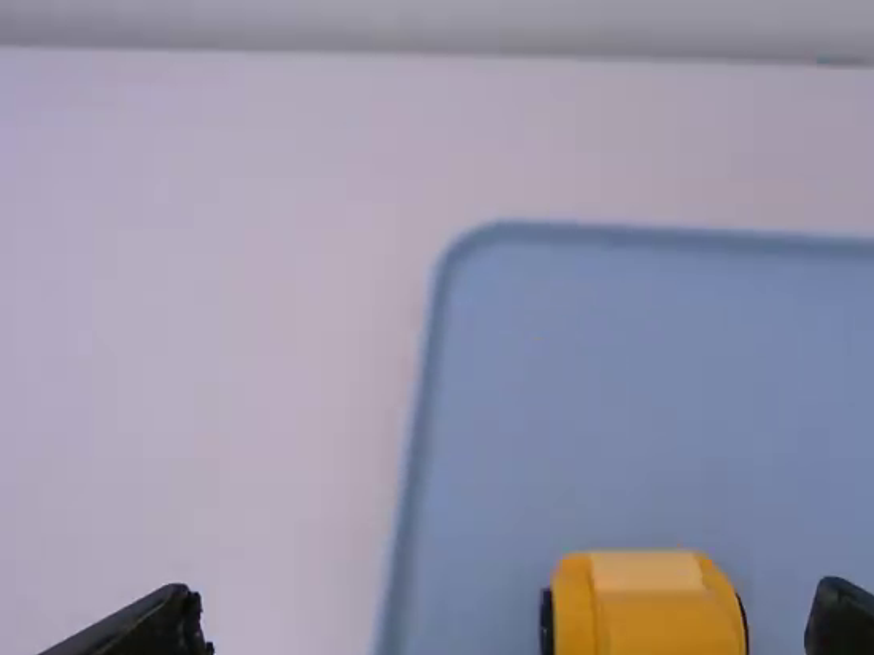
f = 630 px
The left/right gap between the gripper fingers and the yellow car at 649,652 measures 0.036 meters to the right.
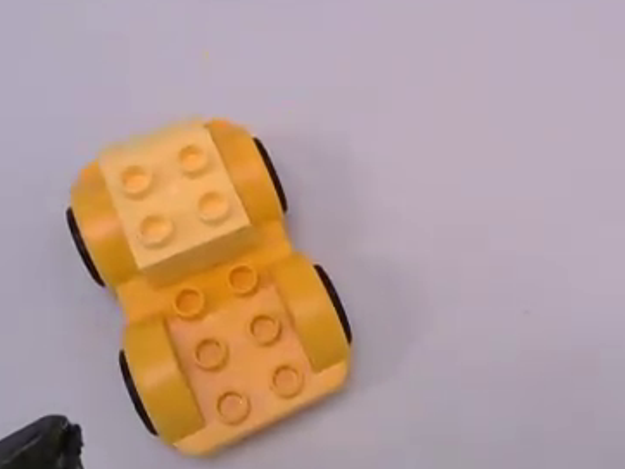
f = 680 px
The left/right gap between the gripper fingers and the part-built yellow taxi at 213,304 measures 0.056 meters to the left.
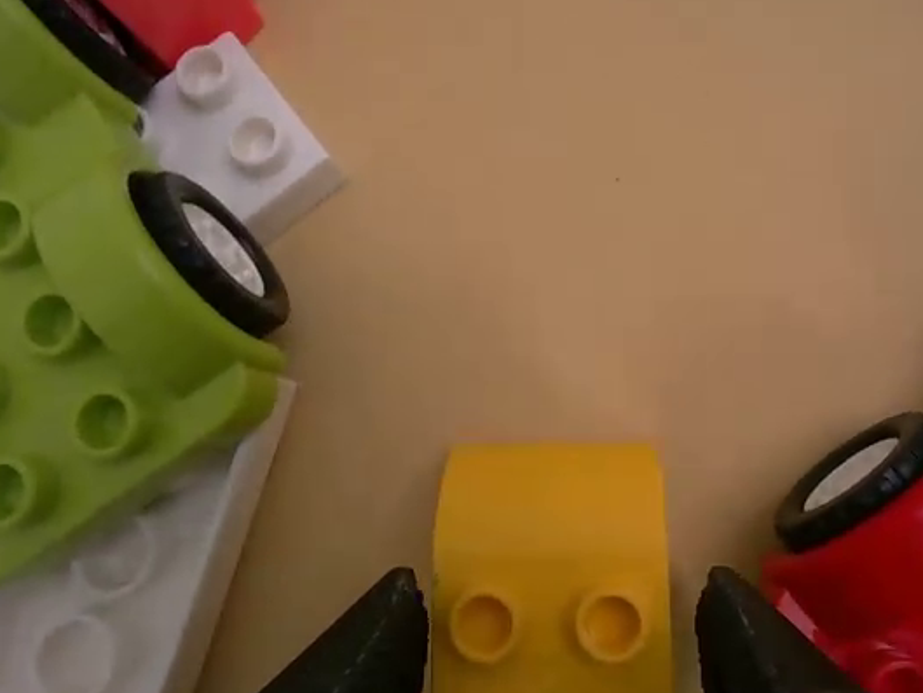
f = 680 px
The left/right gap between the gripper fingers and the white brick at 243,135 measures 0.053 meters to the left.
